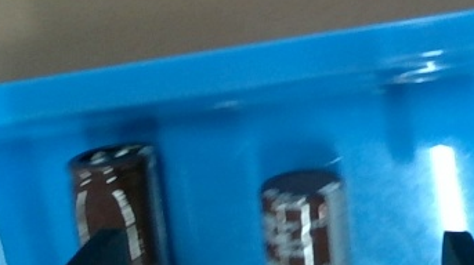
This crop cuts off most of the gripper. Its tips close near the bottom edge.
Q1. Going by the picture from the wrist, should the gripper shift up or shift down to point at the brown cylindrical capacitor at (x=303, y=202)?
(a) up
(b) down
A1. a

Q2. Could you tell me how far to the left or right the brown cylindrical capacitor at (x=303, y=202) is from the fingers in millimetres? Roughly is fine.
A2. 6 millimeters right

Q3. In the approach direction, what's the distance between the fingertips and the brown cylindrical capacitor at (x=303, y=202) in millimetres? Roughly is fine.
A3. 10 millimeters

